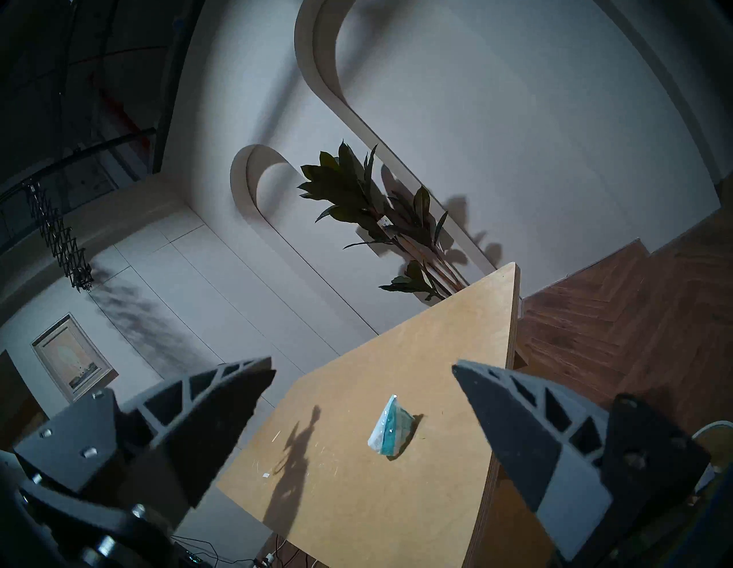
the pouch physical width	0.05 m.
